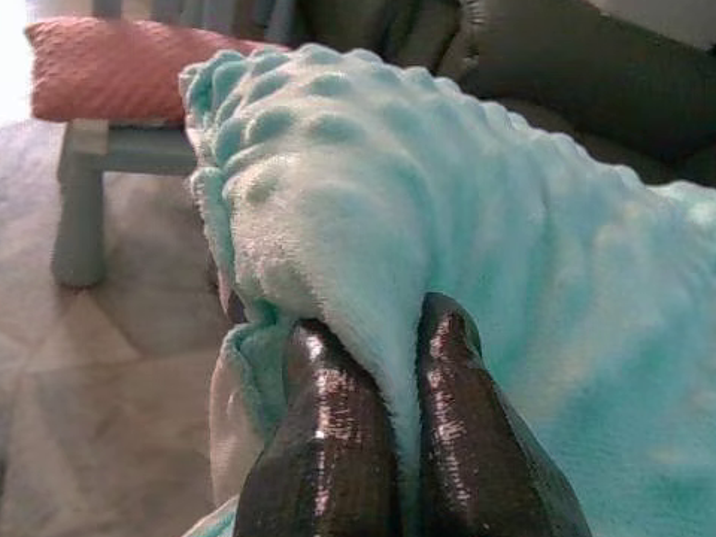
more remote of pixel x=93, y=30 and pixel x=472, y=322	pixel x=93, y=30
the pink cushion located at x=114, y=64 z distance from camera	92.1 cm
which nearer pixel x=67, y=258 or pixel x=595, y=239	pixel x=595, y=239
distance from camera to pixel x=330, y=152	11.2 cm
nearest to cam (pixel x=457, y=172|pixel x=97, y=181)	pixel x=457, y=172
